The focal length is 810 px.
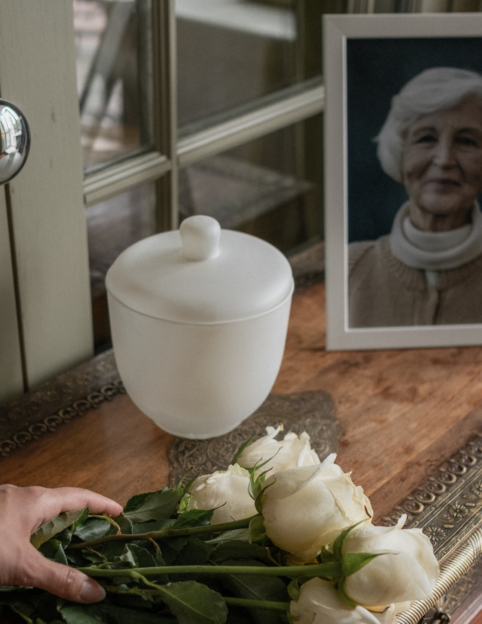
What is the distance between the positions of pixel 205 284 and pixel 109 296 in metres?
0.10

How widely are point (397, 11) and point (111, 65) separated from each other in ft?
1.52

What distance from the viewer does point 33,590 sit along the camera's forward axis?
0.58 metres

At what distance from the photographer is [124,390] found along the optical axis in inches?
34.3

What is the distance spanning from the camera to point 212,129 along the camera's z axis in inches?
40.2

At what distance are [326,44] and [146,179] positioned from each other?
0.25 m

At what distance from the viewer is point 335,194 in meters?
0.93

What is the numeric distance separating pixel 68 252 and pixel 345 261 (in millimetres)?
315

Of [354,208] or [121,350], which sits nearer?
[121,350]

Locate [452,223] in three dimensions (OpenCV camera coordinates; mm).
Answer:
(244, -102, 936)

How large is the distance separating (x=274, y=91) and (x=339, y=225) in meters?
0.30

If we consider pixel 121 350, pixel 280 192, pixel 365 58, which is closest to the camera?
pixel 121 350

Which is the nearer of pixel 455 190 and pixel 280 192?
pixel 455 190

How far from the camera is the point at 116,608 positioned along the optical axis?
0.56 meters

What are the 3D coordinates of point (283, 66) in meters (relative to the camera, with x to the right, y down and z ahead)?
(0.06, -0.34, 1.15)

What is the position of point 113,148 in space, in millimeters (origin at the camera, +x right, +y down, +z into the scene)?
(-144, -184, 926)

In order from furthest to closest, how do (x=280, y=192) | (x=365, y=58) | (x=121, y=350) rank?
(x=280, y=192) → (x=365, y=58) → (x=121, y=350)

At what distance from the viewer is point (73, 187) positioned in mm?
826

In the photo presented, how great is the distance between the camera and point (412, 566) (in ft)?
1.57

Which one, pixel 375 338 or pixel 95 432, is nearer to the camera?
pixel 95 432

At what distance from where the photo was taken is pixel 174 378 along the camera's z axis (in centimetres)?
72

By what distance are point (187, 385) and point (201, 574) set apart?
7.9 inches

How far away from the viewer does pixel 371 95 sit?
0.91 meters
